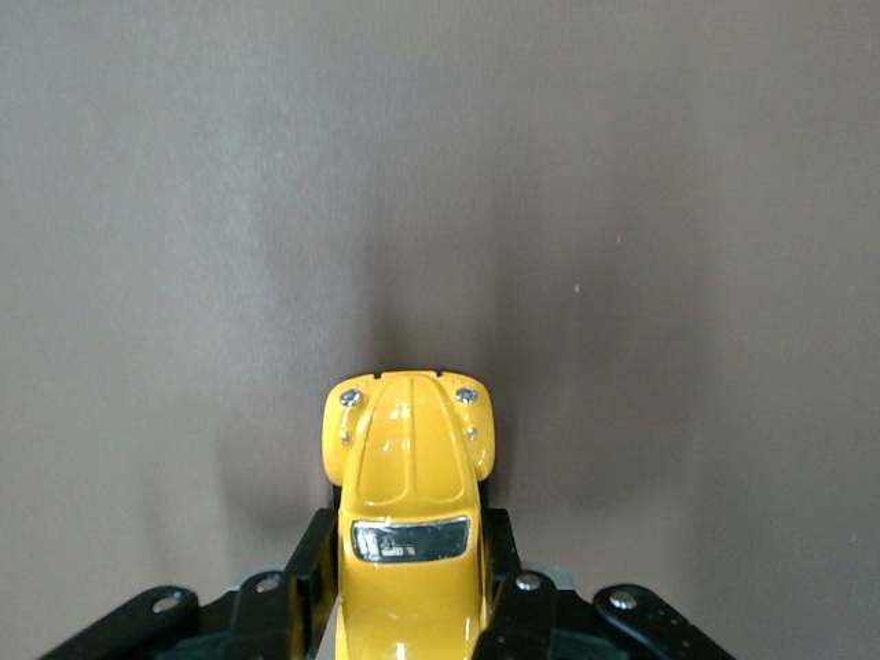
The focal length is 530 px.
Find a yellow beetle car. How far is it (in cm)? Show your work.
Pixel: (407, 443)
Opposite edges: (338, 515), (479, 515)
Span in the image = 479 − 338 = 141 px
Real span ≈ 3.4 cm
Depth = focal length × real span ÷ span in the image = 530 × 3.4 ÷ 141 = 12.8 cm
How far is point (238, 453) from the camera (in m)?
0.156
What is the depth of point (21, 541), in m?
0.154
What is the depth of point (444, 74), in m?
0.147
